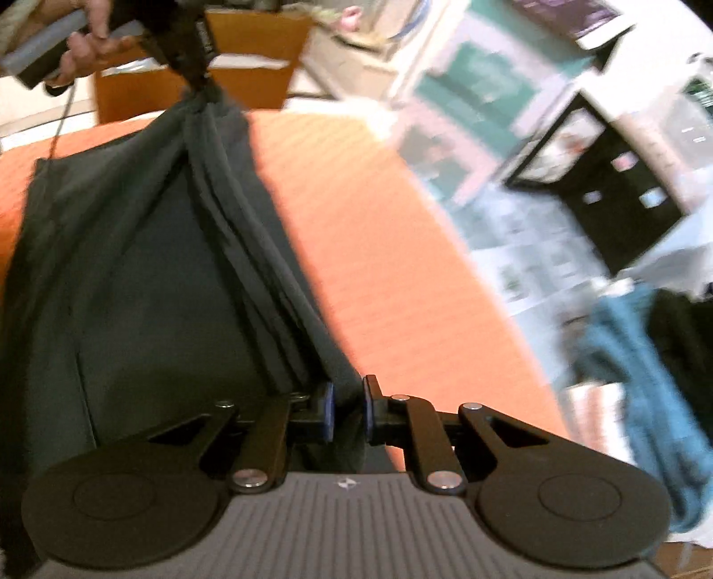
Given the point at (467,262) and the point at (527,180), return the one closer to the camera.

the point at (467,262)

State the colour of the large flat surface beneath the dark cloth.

The surface is orange.

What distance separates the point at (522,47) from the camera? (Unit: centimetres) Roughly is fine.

around 26 cm

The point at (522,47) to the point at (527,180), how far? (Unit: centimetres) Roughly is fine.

around 36 cm

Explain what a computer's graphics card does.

It processes and renders images for output to a display.

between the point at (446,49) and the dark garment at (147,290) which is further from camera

the point at (446,49)

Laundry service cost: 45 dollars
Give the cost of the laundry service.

45 dollars

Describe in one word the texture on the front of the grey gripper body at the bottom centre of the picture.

Ridged

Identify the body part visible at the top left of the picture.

A person's hand

